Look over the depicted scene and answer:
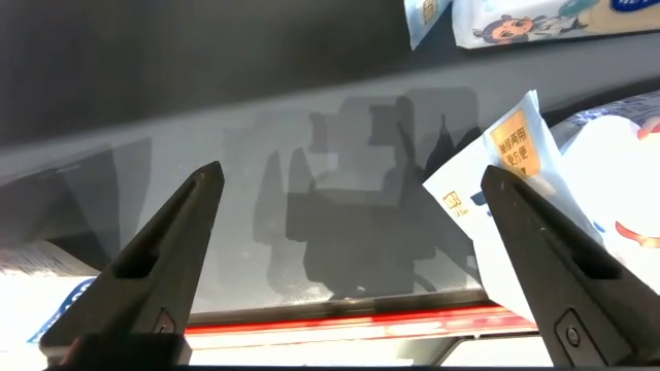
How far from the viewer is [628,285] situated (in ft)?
0.255

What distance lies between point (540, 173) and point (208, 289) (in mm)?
185

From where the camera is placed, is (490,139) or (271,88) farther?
(271,88)

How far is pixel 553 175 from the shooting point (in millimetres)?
100

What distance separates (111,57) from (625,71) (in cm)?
34.2

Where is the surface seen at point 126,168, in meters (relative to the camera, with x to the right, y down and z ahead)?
(-0.143, -0.016, 0.237)

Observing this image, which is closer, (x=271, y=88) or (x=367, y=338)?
(x=367, y=338)

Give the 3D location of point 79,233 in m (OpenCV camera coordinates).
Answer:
(-0.173, 0.029, 0.233)

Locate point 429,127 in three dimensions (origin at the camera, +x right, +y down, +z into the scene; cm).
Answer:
(6.0, -3.9, 20.7)

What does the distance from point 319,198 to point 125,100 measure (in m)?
0.165

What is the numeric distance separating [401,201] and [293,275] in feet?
0.255

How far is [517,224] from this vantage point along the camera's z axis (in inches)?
4.17

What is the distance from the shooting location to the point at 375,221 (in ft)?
0.661

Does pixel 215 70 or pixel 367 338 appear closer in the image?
pixel 367 338

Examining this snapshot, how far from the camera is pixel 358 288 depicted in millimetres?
196

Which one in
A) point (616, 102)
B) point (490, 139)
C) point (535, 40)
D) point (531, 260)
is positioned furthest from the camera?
point (535, 40)

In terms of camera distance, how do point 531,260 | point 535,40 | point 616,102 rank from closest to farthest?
point 531,260
point 616,102
point 535,40

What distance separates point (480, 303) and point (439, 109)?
0.114 meters

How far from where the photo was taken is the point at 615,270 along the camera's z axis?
8.3 cm

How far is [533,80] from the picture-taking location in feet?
0.659

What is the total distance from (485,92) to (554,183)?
122mm

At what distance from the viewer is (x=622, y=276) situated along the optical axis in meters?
0.080

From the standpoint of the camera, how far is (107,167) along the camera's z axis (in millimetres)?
240
